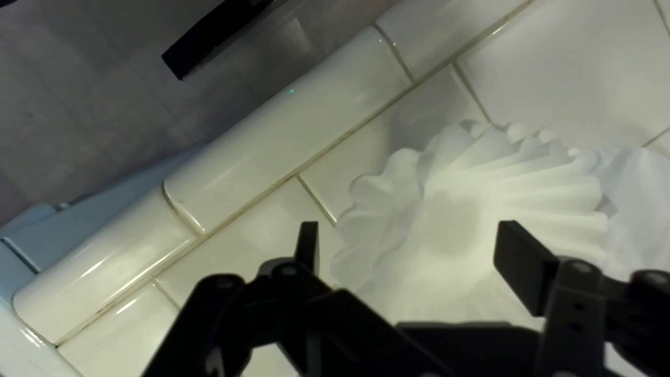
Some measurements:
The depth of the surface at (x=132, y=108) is 113.4 cm.
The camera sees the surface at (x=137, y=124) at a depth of 114.7 cm.
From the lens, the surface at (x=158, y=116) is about 114.7 cm away.
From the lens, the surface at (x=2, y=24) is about 103.9 cm away.
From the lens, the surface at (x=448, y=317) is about 25.7 cm away.
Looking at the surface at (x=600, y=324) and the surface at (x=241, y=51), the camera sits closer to the surface at (x=600, y=324).
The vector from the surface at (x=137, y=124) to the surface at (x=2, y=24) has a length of 41.1 cm.
